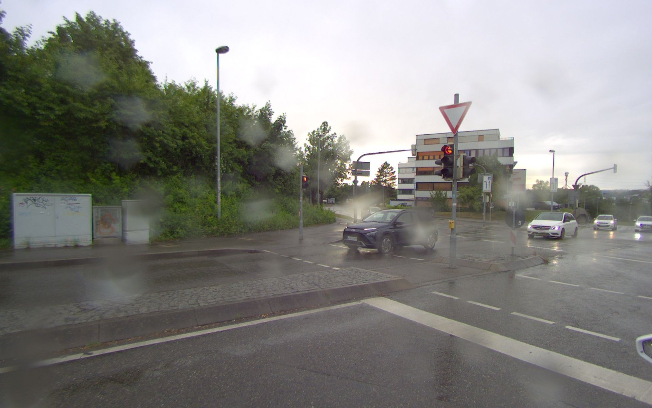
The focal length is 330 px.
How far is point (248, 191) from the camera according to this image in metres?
20.3

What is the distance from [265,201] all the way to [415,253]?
12.5 m

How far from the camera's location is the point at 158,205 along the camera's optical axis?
1408 centimetres

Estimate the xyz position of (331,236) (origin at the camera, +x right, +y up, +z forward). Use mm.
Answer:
(135, -1315, 15026)

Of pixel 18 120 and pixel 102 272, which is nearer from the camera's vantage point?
pixel 102 272

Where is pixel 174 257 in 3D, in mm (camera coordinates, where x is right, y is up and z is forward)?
(-4235, -1352, 9178)

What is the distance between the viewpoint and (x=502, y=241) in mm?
10301

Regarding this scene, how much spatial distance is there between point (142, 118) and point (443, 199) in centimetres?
6110

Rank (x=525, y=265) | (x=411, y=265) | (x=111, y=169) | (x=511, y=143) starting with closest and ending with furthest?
1. (x=411, y=265)
2. (x=525, y=265)
3. (x=111, y=169)
4. (x=511, y=143)

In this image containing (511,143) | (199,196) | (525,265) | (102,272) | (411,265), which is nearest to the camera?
(411,265)

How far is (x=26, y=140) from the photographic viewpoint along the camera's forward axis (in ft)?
39.7

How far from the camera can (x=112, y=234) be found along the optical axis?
10862 millimetres

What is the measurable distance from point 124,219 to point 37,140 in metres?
5.08

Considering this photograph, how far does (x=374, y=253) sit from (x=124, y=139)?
11288 mm

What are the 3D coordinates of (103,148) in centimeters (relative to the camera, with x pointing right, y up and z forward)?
(-907, 225, 1348)

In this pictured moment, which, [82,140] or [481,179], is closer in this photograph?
[82,140]

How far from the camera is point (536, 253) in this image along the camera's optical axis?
1011 cm

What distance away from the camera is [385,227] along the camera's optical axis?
11.7 meters

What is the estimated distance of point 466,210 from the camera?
58515 mm

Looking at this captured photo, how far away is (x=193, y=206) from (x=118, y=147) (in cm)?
382

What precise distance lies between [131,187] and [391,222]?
10794mm

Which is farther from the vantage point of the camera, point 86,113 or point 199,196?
point 199,196

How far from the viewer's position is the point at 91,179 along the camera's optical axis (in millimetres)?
12737
